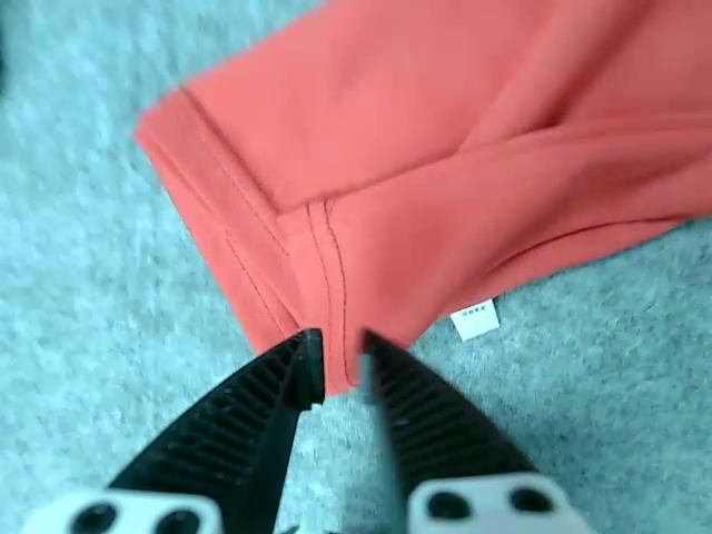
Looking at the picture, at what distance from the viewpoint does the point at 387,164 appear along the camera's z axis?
0.541ft

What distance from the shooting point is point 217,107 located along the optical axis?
0.540 ft

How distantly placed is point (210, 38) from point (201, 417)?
0.120 metres

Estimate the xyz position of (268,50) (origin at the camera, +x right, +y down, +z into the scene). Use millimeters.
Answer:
(-23, -66, 160)

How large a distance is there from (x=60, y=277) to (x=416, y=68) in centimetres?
14.2

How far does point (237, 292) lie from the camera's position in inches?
6.58

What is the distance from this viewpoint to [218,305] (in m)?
0.180

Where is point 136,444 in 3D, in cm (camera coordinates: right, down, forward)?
(-8.0, 7.2, 19.7)

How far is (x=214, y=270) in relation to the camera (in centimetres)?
16.9

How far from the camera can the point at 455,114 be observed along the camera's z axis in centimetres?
16.0

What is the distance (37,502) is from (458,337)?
0.595ft

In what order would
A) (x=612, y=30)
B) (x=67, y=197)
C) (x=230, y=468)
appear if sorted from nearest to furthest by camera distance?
(x=230, y=468) → (x=612, y=30) → (x=67, y=197)

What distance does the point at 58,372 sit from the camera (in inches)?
7.48

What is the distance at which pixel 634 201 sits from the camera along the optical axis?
6.06 inches

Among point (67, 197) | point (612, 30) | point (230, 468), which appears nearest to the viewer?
point (230, 468)

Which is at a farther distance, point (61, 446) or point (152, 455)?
point (61, 446)

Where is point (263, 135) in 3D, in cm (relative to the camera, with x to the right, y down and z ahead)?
(-2.6, -4.1, 16.6)

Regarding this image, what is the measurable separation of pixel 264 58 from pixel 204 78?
0.021 m

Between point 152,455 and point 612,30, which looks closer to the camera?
point 152,455

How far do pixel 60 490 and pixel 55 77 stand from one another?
158 millimetres

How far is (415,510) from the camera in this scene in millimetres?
73

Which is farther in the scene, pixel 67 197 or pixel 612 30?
pixel 67 197

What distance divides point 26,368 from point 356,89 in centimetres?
15.8
